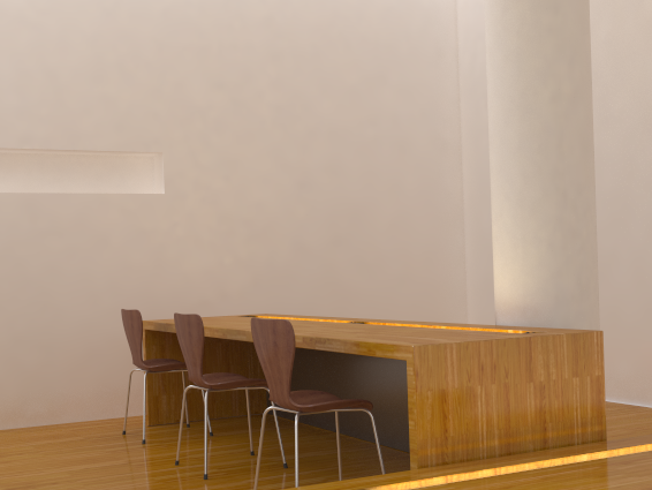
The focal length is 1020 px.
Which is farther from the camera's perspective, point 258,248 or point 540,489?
point 258,248

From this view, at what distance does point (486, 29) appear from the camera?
4152mm

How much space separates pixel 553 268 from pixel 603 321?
2.35 meters

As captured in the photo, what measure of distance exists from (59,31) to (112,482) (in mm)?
3121

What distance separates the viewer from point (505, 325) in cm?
405

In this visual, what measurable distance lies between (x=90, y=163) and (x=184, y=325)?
2.47 m

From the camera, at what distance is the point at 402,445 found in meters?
4.72

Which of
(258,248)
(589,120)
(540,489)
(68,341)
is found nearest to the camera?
(540,489)

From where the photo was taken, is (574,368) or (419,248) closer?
(574,368)

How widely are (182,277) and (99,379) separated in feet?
2.67

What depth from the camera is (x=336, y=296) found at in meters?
7.07

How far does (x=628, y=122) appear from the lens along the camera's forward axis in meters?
5.89

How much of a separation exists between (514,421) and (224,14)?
14.1ft

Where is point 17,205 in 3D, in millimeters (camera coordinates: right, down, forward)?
(-1799, -224, 6238)

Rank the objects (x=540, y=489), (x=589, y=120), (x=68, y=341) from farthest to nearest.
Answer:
(x=68, y=341), (x=589, y=120), (x=540, y=489)

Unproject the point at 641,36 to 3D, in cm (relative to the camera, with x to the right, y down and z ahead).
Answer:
(181, -120, 578)

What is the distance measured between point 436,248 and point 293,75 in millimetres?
1600

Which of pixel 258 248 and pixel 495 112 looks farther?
pixel 258 248

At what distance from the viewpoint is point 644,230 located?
577 centimetres

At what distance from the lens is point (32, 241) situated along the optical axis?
20.5ft

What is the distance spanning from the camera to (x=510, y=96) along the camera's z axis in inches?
158

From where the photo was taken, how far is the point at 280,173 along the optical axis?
6.94 metres

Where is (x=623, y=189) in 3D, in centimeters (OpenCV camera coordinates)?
(176, -33, 593)
